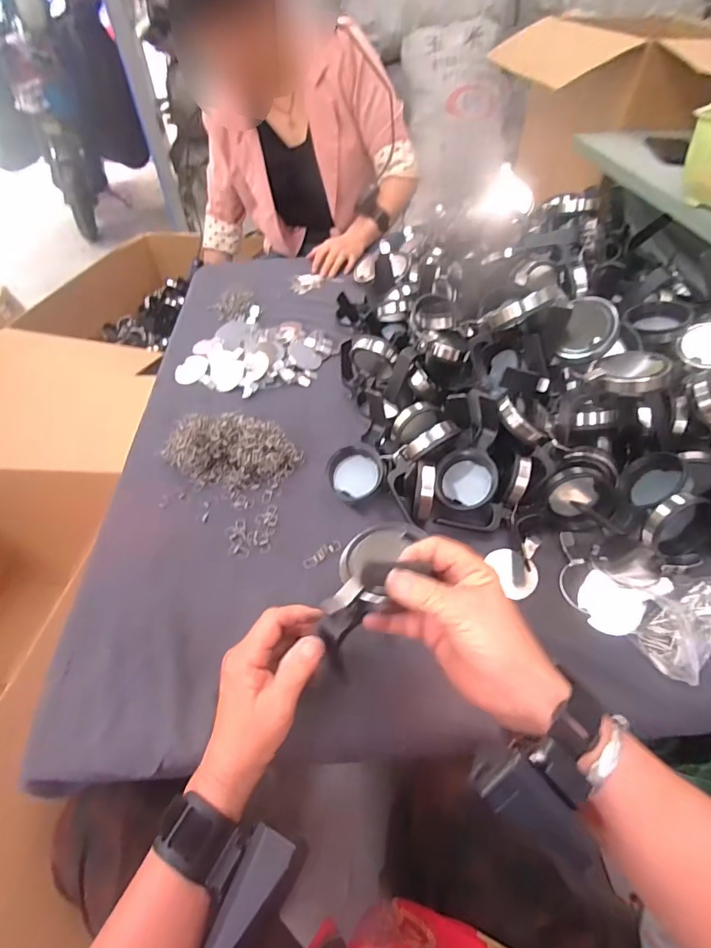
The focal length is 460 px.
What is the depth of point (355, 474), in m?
0.548
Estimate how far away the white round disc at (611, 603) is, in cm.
45.7
